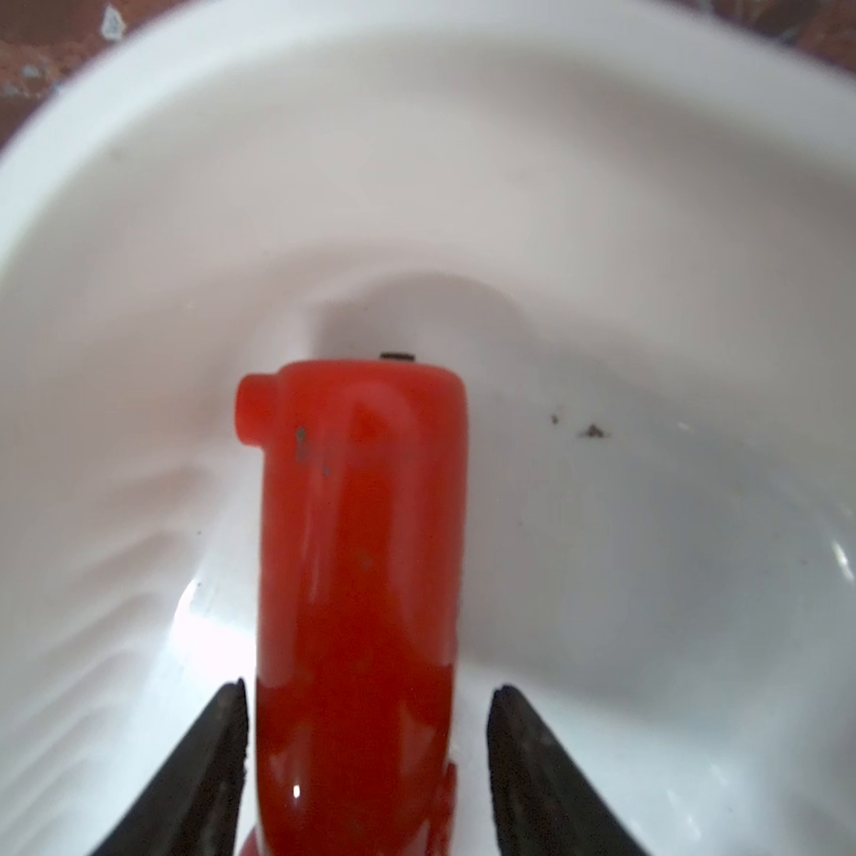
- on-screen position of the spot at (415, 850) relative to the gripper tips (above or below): Below.
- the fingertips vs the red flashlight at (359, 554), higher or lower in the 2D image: Lower.
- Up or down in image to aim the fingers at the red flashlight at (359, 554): Up.
